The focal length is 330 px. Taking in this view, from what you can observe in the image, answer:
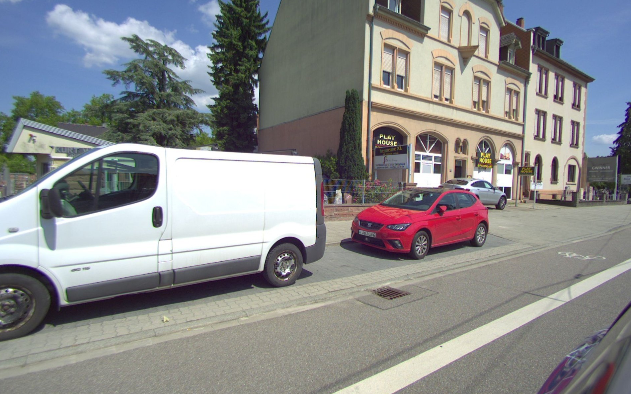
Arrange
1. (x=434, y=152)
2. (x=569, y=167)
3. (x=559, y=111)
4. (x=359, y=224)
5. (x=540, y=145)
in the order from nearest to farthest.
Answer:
(x=359, y=224) → (x=434, y=152) → (x=540, y=145) → (x=559, y=111) → (x=569, y=167)

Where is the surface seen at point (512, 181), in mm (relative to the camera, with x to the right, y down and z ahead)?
(14476, -1059, 24283)

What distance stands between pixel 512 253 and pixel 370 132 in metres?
9.52

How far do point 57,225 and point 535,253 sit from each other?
30.2ft

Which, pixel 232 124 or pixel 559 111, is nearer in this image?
pixel 232 124

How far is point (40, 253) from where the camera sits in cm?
319

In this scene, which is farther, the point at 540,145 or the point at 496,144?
the point at 540,145

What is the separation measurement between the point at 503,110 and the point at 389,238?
815 inches

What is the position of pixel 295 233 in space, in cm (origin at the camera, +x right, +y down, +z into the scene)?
(-30, 53, 499)

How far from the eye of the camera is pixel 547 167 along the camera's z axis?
27.0 m

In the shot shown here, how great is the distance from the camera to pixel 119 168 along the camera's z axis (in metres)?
4.31

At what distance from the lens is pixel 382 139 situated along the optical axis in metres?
16.9

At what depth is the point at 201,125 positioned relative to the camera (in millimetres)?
69555

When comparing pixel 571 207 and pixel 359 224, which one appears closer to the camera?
pixel 359 224

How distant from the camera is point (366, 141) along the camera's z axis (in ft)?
52.4

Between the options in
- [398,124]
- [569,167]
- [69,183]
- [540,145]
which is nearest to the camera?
[69,183]

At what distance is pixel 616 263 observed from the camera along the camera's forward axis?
6.92 m

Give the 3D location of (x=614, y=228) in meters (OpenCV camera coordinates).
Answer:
(11.49, 1.16, 12.76)

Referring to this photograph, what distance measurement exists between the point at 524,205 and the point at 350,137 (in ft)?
44.0

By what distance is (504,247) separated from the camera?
842 cm

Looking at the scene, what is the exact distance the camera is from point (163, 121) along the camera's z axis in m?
53.6

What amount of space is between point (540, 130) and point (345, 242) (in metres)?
25.6

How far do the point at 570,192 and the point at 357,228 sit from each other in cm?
2492
